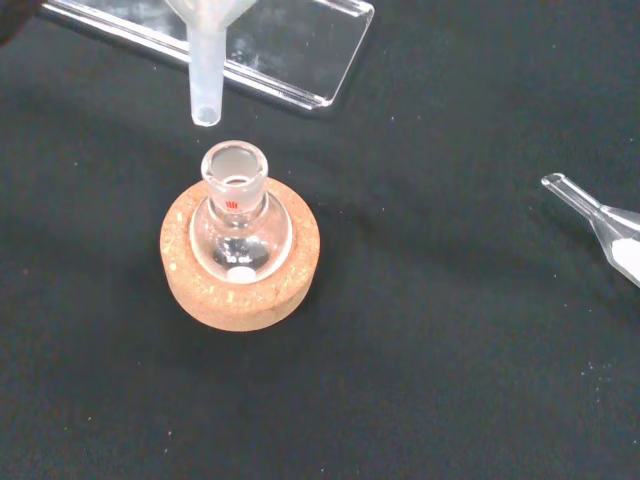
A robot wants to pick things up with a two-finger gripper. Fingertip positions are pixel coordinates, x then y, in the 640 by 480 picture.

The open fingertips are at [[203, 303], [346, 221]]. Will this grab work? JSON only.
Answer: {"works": false, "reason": "misses"}

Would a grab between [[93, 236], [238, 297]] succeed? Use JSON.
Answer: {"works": false, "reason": "misses"}

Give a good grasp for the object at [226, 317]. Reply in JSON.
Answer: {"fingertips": [[152, 231], [291, 157]]}

